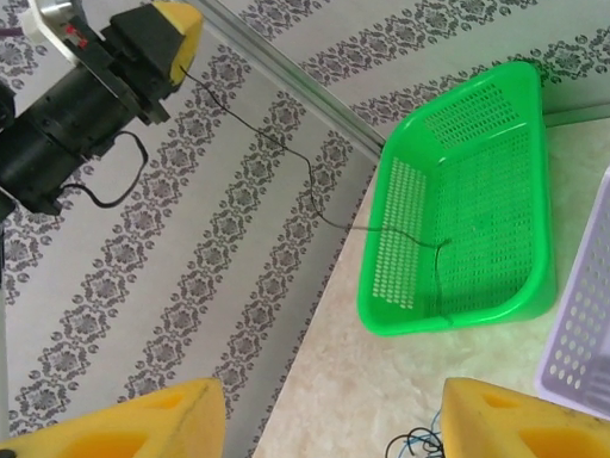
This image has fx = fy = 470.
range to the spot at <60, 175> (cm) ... 37.2
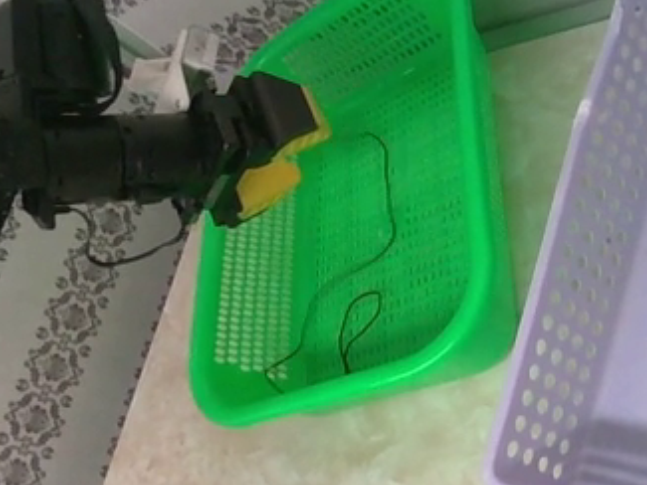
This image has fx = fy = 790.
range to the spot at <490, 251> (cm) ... 46.4
